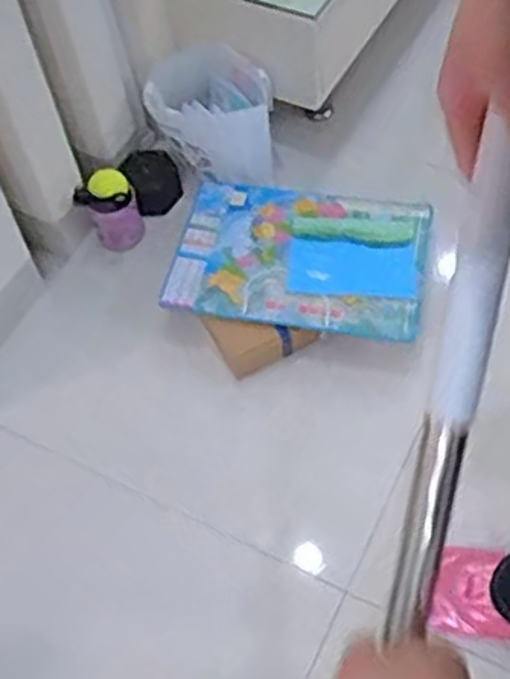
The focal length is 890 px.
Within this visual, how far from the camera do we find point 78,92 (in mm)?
1506

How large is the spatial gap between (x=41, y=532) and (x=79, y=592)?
10.6 cm

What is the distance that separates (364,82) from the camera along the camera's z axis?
1753 mm

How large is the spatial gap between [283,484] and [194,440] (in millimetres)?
162

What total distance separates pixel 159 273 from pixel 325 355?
33.4 cm

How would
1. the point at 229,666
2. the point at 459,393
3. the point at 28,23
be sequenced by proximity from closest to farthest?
the point at 459,393, the point at 229,666, the point at 28,23

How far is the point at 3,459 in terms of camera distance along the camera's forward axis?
1.393 metres

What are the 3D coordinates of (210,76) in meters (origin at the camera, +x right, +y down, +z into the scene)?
(-0.082, -0.486, 1.620)

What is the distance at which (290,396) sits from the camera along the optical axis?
57.13 inches

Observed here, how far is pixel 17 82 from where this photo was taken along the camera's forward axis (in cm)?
139.2

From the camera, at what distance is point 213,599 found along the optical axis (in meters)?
1.302

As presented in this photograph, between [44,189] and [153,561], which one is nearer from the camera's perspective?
[153,561]

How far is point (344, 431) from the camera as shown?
1.400 metres

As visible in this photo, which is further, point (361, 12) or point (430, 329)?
point (361, 12)

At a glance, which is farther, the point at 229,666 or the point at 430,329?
the point at 430,329

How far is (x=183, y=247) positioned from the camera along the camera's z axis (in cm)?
148.0

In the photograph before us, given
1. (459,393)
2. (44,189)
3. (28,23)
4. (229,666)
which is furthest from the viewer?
(44,189)

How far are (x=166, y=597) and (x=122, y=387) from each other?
338mm

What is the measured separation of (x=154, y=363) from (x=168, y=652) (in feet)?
1.467

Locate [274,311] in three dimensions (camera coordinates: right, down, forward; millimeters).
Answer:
(32, -46, 1418)

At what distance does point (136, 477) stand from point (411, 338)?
0.479 m

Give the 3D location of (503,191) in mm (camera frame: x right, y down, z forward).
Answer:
(127, -76, 445)

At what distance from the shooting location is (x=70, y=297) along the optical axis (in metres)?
1.537
